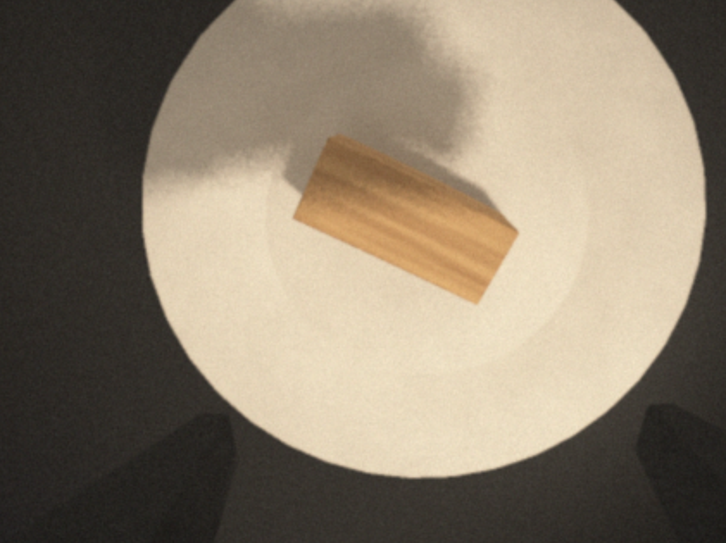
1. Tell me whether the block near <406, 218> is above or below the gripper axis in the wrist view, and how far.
Up: 22 mm.
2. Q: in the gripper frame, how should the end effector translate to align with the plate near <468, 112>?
Right: 23 mm / up: 63 mm.
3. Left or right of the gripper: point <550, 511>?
Right.
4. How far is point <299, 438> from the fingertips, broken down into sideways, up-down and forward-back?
Left: 61 mm / down: 100 mm / forward: 128 mm.
